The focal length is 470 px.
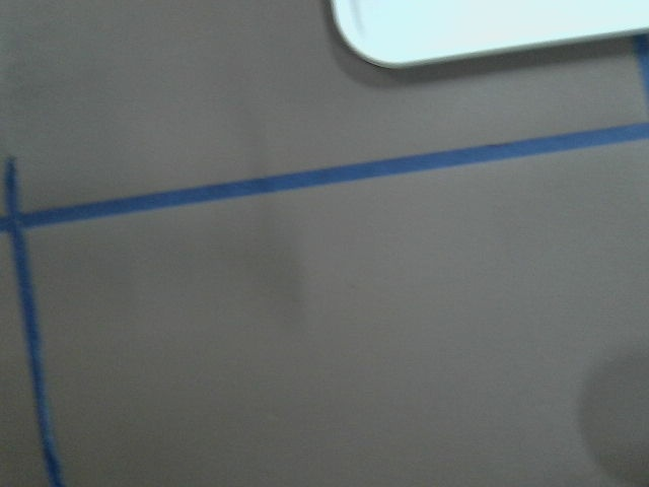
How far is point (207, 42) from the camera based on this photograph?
294 mm

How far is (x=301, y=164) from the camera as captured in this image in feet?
0.94

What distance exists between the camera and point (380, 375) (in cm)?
28.2

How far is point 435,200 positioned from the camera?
284 mm

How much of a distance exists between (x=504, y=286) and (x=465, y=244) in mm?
34

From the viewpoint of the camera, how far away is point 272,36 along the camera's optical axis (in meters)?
0.29

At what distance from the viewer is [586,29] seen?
27.8cm

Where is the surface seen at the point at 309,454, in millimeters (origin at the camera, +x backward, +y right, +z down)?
(-282, -9, 124)

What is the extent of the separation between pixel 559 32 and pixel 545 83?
0.03m

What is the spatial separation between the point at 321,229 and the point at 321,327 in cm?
5.9

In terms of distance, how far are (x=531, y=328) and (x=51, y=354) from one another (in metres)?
0.29

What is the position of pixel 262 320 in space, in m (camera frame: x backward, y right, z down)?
(-0.286, -0.038, 0.045)

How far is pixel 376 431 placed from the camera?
0.28m

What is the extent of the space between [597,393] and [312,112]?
0.24 metres

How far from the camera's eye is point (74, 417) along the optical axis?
0.950ft

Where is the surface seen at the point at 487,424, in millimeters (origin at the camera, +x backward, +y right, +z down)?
(-278, 96, 105)

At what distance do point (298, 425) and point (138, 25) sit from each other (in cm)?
26.7

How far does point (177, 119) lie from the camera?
0.29 m
